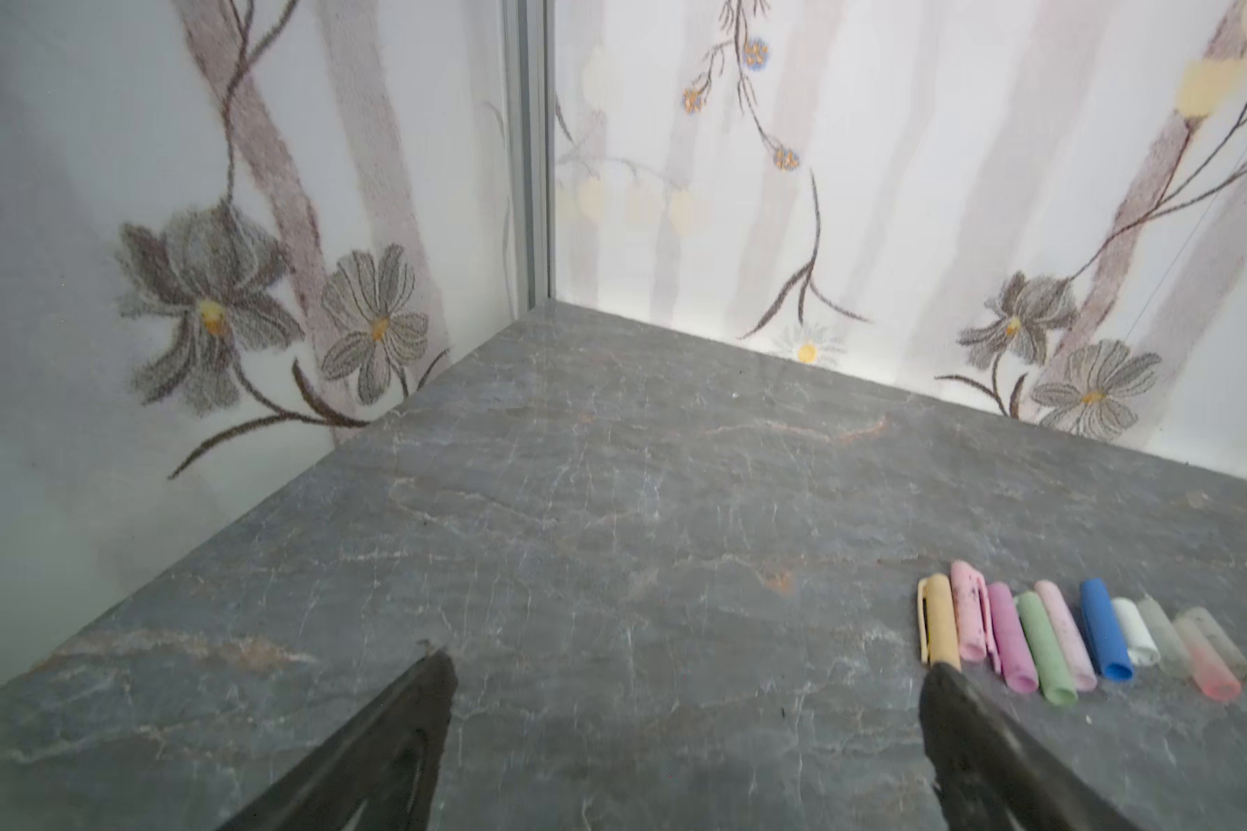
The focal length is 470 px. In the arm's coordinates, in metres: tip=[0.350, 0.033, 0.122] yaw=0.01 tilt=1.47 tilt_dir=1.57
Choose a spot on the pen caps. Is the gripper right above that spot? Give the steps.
Pen caps: at (1074, 638)
Spot straight below the gripper: below the image
Offset right in the image ≈ 0.227 m
Offset up in the image ≈ 0.097 m
Image right, in the arm's axes = (cos(yaw), sin(yaw)) = (cos(0.01), sin(0.01)) = (1.000, 0.010)
Image up, in the arm's axes = (-sin(yaw), cos(yaw)) = (-0.010, 1.000)
Move = offset right × image right + offset up × image up = 0.227 × (1.000, 0.010) + 0.097 × (-0.010, 1.000) = (0.226, 0.099) m
Target = tip + move = (0.350, 0.033) + (0.226, 0.099) = (0.576, 0.132) m
Distance to move = √(0.226² + 0.099²) = 0.247 m
Lined up (within 0.02 m)? 0.247 ≥ 0.02, so no
